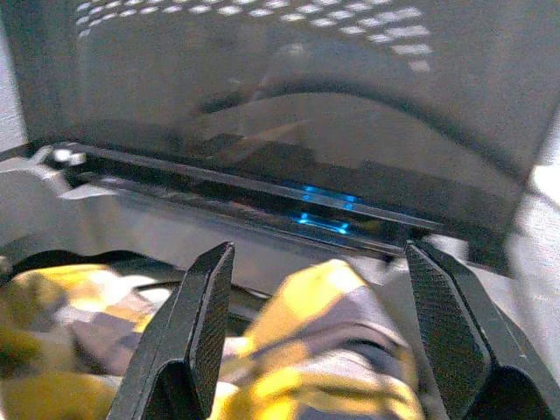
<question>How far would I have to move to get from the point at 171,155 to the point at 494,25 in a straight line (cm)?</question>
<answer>Looks like 26 centimeters.</answer>
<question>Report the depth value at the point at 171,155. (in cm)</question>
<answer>32 centimeters.</answer>
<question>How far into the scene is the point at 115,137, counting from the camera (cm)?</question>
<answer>Roughly 33 centimeters.</answer>
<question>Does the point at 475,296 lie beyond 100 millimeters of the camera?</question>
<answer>no</answer>
